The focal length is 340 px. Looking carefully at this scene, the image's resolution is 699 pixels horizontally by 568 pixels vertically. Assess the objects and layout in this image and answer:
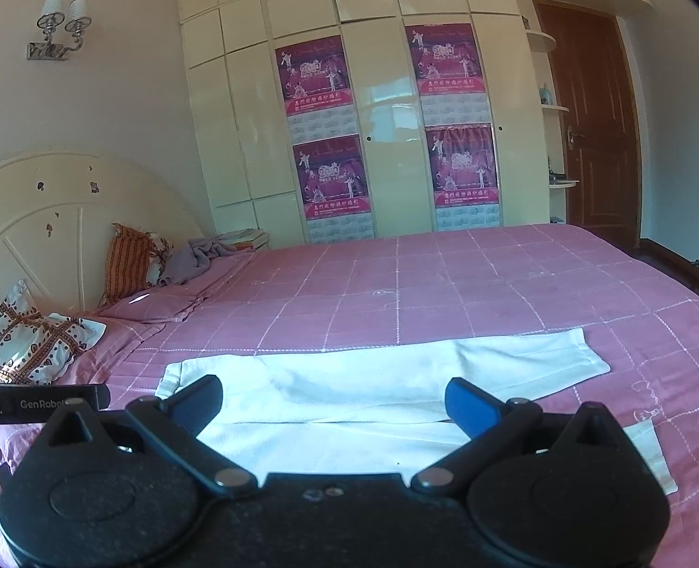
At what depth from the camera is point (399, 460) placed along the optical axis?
1.288 ft

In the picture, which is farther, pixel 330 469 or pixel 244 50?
pixel 244 50

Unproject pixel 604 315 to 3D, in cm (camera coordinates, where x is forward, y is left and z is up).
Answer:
(58.3, -54.4, -5.8)

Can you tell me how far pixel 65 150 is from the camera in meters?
0.875

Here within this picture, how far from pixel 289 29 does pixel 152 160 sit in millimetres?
1059

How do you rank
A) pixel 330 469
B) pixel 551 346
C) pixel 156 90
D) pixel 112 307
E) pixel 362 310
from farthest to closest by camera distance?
pixel 156 90, pixel 112 307, pixel 362 310, pixel 551 346, pixel 330 469

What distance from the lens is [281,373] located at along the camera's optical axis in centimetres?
61.3

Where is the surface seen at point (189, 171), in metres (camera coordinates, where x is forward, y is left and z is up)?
(1.766, 0.917, 0.663)

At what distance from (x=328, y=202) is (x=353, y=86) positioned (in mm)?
684

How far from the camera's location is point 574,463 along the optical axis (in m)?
0.053

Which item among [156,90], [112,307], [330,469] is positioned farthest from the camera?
[156,90]

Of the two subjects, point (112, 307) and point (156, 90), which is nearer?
point (112, 307)

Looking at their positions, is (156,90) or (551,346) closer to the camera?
(551,346)

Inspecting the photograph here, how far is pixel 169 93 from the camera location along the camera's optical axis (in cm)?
154.2

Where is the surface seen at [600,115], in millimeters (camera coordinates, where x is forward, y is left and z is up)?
(1866, -1912, 1305)

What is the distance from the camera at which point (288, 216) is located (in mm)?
1978

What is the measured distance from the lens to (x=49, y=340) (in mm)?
624

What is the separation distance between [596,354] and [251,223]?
6.285 ft

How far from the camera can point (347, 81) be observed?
1.654m

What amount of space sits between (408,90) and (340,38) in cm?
48.0

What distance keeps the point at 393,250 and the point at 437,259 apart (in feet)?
0.704

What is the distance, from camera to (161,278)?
1.189m

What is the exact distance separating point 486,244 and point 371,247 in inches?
17.06
